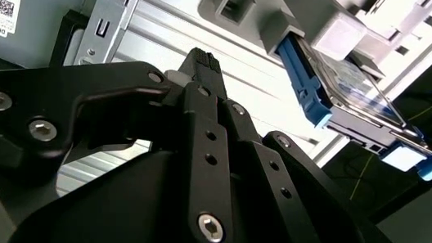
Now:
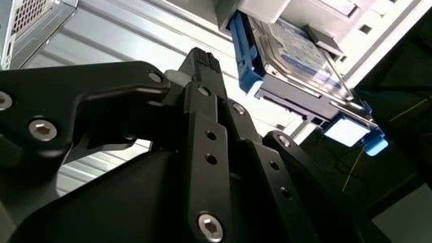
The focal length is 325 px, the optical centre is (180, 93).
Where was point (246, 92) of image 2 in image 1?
[315, 124]
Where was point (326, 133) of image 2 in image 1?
[383, 159]
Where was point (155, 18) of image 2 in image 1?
[200, 40]
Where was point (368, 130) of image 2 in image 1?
[424, 157]
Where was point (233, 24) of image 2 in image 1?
[283, 50]
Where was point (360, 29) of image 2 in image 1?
[396, 50]
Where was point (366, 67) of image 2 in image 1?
[401, 86]
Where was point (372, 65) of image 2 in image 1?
[407, 84]
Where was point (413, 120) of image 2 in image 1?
[423, 125]
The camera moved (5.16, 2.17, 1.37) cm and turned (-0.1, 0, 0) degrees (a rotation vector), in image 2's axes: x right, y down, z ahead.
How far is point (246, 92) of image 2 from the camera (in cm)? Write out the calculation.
In image 1: (315, 124)
Lens distortion: small
Without the rotation = (315, 124) rotated by (0.1, 0, 0) degrees = (315, 123)
Shift in x = 315 - 246 = 69 px
Pixels from centre = 315 - 180 = 135 px
Depth = (focal length * move right - pixels from centre * move ahead) / shift = (325 * 5.16 - 135 * 1.37) / 69 = (1677 - 184.95) / 69 = 1492.05 / 69 = 21.6 cm
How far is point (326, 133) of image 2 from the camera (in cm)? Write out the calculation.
In image 1: (383, 159)
Lens distortion: small
Without the rotation = (383, 159) rotated by (0.1, 0, 0) degrees = (383, 158)
Shift in x = 383 - 326 = 57 px
Pixels from centre = 383 - 180 = 203 px
Depth = (focal length * move right - pixels from centre * move ahead) / shift = (325 * 5.16 - 203 * 1.37) / 57 = (1677 - 278.11) / 57 = 1398.89 / 57 = 24.5 cm
